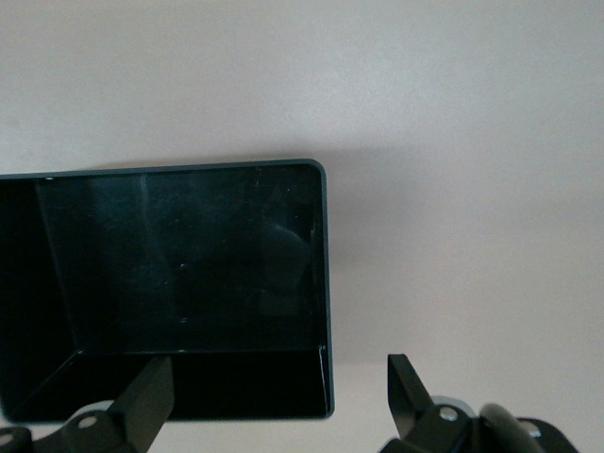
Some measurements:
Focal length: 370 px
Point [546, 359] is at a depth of 428 mm.
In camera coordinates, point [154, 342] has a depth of 436 mm.
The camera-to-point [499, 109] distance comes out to 358 mm.
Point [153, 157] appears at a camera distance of 384 mm.
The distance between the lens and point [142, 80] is 364 mm.
